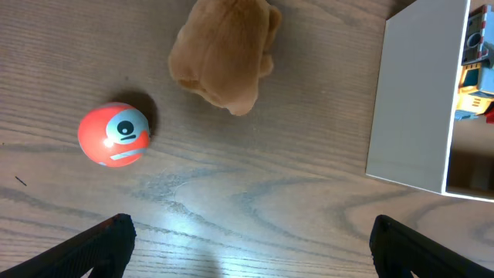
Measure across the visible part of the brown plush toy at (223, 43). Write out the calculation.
True size: about 9.1 cm
Edges: (186, 24), (272, 69)
Apparent size = sqrt((272 - 186)^2 + (69 - 24)^2) = 97 px
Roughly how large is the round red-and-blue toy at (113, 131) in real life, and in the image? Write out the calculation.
True size: about 5.6 cm
Edges: (113, 103), (113, 166)
Apparent size = 166 - 103 = 63 px
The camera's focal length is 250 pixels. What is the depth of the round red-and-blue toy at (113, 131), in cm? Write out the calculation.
Distance = focal length * true size / apparent size = 250 * 5.6 / 63 = 22.2 cm
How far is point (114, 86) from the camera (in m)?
0.259
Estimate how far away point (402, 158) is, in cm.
24.0
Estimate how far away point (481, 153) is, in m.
0.317
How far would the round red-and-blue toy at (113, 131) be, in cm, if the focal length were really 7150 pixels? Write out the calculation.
Distance = focal length * true size / apparent size = 7150 * 5.6 / 63 = 635.6 cm
